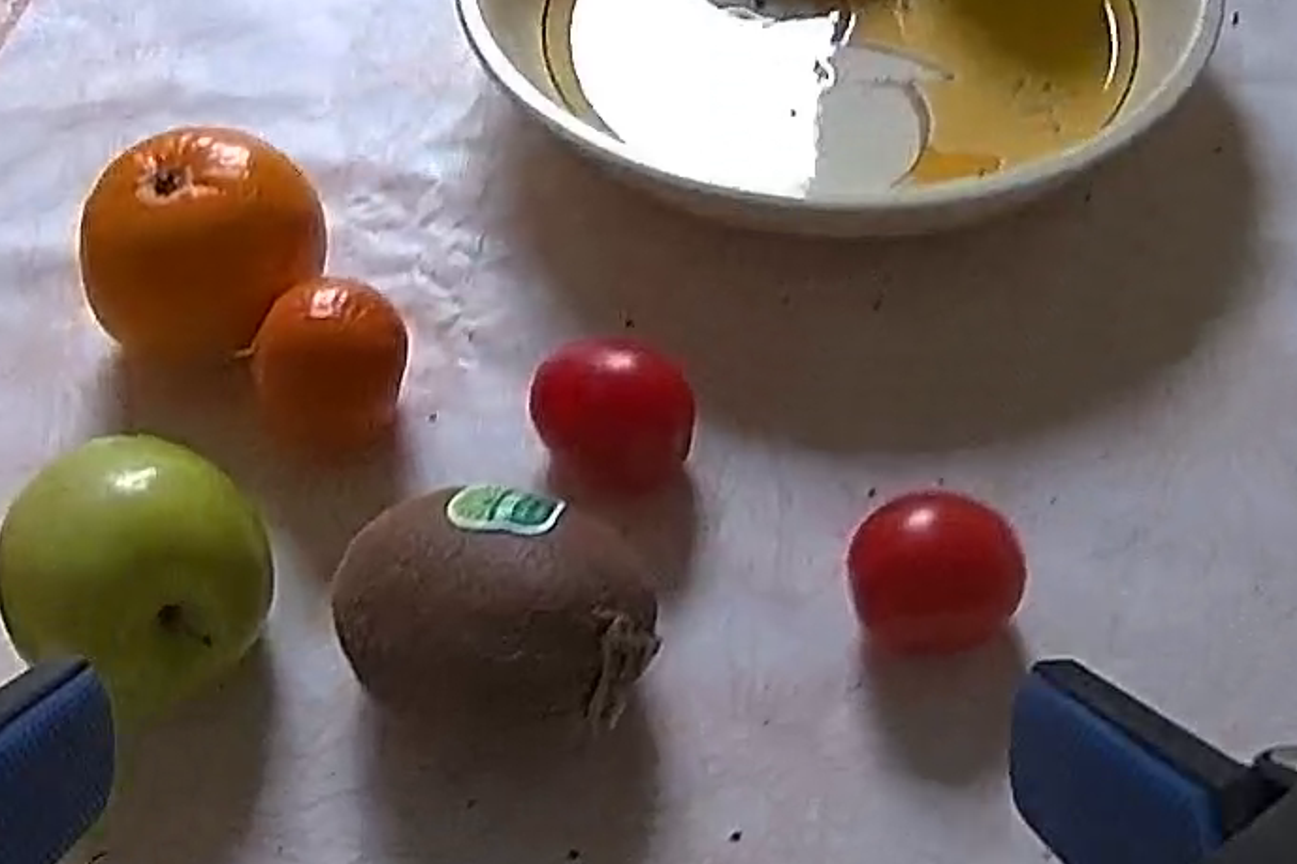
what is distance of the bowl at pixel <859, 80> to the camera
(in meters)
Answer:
It's about 0.354 m away.
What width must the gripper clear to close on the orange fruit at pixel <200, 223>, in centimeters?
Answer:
Probably around 5.8 cm.
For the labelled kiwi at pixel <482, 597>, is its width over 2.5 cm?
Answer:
Yes
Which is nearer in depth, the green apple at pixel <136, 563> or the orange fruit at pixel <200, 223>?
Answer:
The green apple, it seems.
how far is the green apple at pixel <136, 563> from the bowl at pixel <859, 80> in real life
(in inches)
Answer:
8.5 in or so.
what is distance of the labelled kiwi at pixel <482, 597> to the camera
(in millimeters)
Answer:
That's 239 mm.
